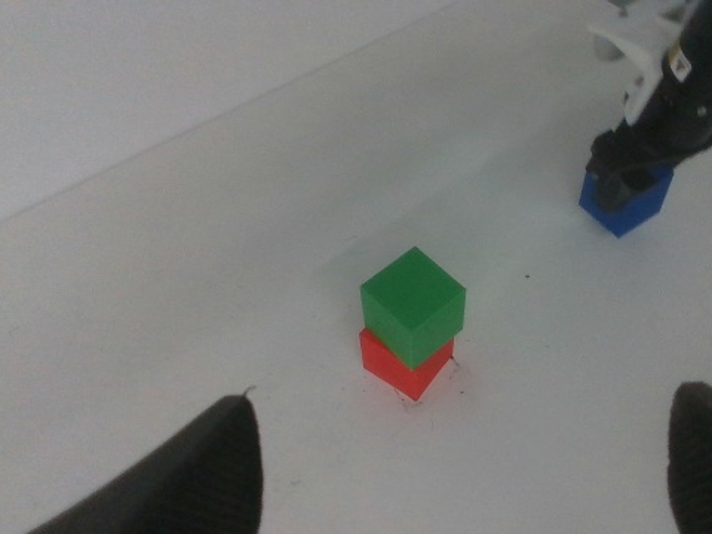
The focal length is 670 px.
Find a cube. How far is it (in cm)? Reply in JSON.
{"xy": [414, 297], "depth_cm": 43.3}
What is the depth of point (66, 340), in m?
0.527
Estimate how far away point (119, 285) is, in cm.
55.8
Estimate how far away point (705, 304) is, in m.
0.544
